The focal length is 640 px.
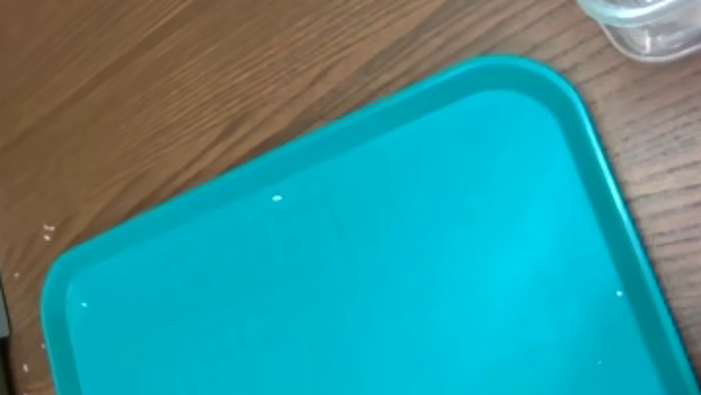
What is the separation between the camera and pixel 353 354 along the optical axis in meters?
0.371

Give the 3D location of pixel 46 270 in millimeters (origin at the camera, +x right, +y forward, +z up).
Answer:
(-253, 498, -61)

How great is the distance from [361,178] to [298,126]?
5.6 cm

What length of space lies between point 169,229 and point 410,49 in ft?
0.670

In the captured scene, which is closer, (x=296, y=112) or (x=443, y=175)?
(x=443, y=175)

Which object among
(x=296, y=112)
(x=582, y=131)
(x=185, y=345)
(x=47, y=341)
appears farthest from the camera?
(x=47, y=341)

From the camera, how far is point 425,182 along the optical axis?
357 mm

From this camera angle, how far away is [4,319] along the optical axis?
51.6 centimetres

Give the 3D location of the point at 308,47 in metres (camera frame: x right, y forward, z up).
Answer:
(-0.027, 0.397, 0.093)

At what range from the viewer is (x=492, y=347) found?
13.25 inches

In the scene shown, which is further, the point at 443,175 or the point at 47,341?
the point at 47,341

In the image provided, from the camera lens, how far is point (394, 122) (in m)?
0.363

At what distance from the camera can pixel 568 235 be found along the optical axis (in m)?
0.325

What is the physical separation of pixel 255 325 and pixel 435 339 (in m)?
0.118

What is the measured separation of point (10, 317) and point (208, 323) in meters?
0.224

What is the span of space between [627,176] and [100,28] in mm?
383

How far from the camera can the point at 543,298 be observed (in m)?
0.328

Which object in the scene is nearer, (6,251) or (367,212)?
(367,212)

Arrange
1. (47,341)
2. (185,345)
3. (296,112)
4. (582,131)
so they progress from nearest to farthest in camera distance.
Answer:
(582,131) → (296,112) → (185,345) → (47,341)

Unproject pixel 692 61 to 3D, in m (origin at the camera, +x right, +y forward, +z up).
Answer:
(0.151, 0.309, 0.061)

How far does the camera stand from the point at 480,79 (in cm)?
34.1

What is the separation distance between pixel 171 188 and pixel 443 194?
0.648 ft

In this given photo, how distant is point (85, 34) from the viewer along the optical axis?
48.9 cm
